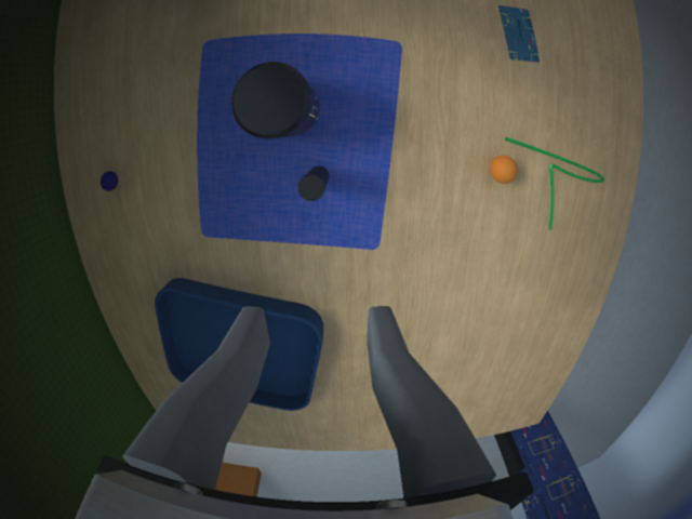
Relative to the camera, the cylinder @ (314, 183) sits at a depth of 28 cm.
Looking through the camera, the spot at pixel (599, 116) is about 31 cm away.
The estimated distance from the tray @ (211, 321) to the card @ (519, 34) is 66 cm.
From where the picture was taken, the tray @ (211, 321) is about 46 cm away.
